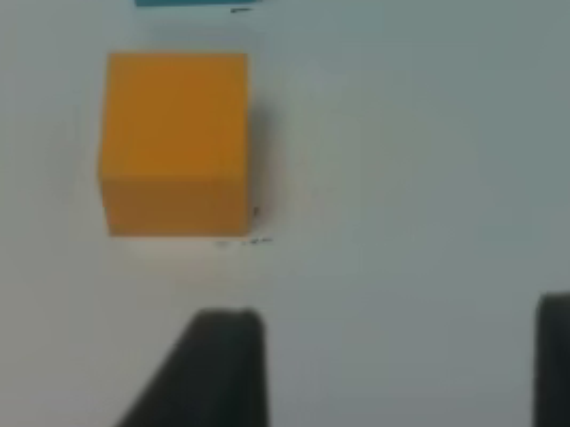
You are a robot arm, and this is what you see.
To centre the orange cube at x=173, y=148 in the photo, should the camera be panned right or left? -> Left.
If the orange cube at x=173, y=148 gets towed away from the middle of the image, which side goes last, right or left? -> Right.
